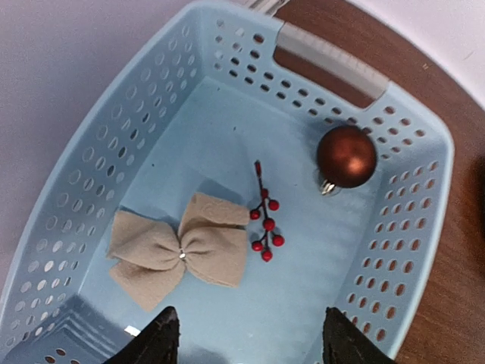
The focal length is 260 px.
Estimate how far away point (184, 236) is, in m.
0.17
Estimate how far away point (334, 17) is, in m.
0.26
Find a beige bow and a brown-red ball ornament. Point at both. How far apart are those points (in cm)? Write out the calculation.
Beige bow: pixel (182, 251), depth ≈ 17.1 cm
Brown-red ball ornament: pixel (346, 155), depth ≈ 17.0 cm
Offset in the image plane ≈ 13.4 cm
Depth offset = 17.1 - 17.0 = 0.1 cm
Straight-line distance = √(offset in the image plane² + depth offset²) = √(13.4² + 0.1²) = 13.4 cm
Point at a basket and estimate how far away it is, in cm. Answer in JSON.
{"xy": [114, 144], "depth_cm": 14.4}
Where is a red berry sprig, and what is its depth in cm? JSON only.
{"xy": [265, 224], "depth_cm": 17.8}
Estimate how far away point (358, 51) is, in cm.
25.2
